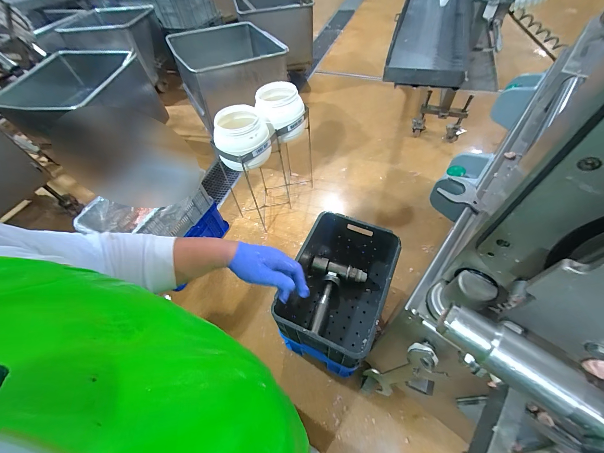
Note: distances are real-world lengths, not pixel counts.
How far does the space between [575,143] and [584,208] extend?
7.2 centimetres

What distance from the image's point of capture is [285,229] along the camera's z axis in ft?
5.551

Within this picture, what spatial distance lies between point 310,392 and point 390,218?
1089mm

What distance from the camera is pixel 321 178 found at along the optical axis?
74.38 inches

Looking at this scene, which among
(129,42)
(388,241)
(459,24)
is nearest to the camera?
(388,241)

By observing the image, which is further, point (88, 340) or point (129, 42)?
point (129, 42)

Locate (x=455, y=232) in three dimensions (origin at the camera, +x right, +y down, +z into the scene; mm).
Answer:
(340, 14, 577)

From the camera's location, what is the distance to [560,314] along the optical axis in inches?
10.84

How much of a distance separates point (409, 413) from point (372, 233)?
0.789 metres

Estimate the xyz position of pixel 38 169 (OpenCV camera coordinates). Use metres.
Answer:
(-1.568, -0.340, 1.558)

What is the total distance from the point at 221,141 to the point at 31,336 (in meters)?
1.163

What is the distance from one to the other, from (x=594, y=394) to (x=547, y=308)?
0.269ft

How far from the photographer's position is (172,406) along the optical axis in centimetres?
20.4

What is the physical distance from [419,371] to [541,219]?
35.1cm

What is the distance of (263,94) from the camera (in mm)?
1403

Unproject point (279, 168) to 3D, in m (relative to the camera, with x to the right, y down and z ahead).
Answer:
(-0.174, -0.461, 2.059)

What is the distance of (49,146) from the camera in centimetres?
171.4

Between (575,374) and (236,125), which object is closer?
(575,374)

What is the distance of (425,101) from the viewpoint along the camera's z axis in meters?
1.983

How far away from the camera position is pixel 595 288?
232 millimetres

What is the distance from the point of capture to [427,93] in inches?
76.98

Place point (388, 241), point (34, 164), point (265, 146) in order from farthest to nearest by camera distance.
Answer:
point (34, 164)
point (265, 146)
point (388, 241)

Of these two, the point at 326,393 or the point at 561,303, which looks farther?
the point at 326,393
